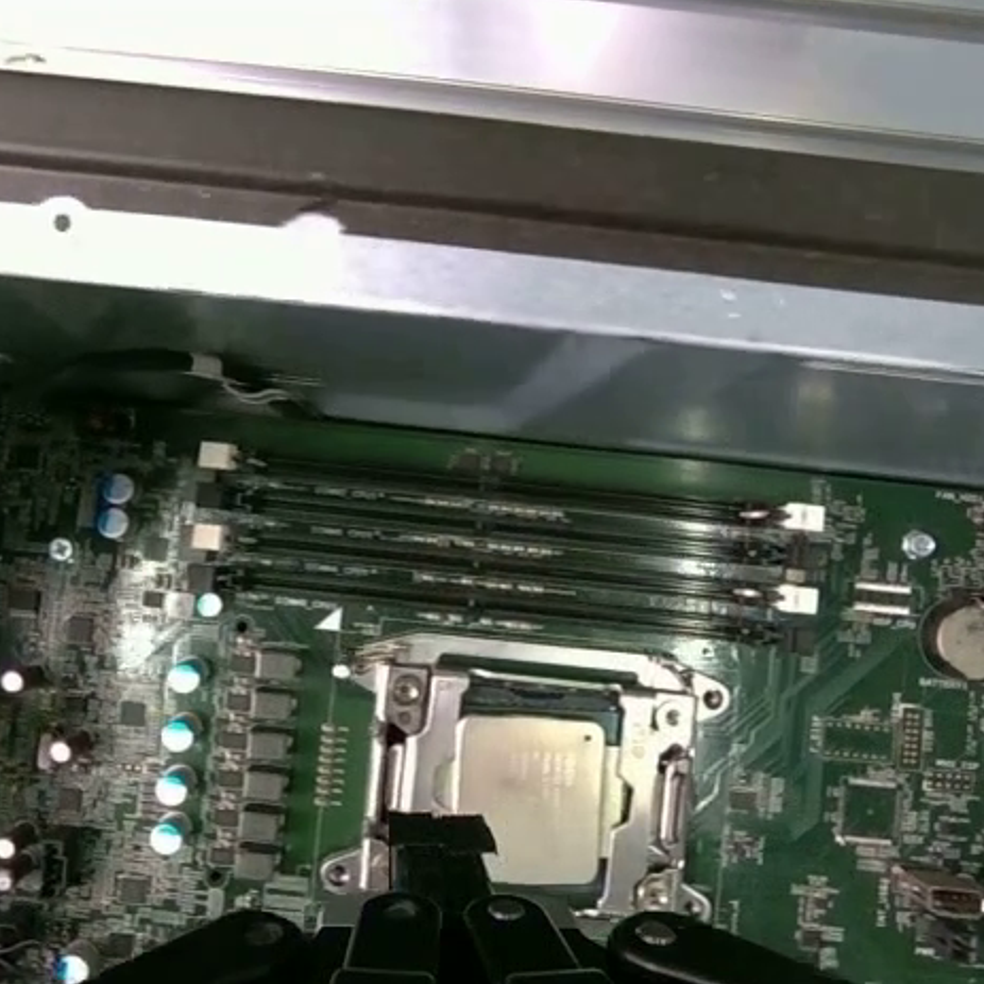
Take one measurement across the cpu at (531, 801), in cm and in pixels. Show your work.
True size ≈ 3.8 cm
Opposite edges: (455, 801), (602, 801)
Size in pixels = 602 - 455 = 147 px
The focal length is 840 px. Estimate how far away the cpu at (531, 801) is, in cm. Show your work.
Distance = focal length · true size / size in pixels = 840 · 3.8 / 147 = 21.7 cm
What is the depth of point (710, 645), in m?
0.224
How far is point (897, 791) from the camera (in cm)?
22.3
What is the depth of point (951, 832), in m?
0.222
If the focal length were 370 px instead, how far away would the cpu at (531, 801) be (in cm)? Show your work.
Distance = focal length · true size / size in pixels = 370 · 3.8 / 147 = 9.6 cm
